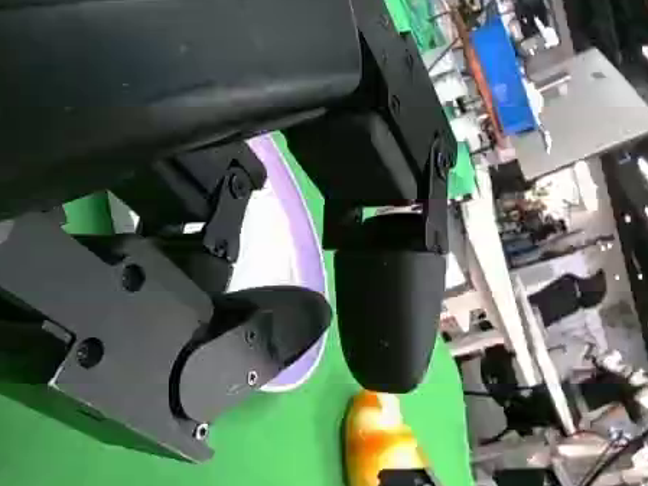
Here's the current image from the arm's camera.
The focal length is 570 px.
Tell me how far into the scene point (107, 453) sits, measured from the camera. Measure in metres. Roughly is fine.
Depth: 0.22 m.
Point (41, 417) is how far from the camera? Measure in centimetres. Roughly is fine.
I'd say 20 cm.
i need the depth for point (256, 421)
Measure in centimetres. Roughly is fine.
Maybe 32 cm.
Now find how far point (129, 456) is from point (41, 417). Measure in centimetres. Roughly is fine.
They're about 4 cm apart.
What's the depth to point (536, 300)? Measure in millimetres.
Around 3569 mm.
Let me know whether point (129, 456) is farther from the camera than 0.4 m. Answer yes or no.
no
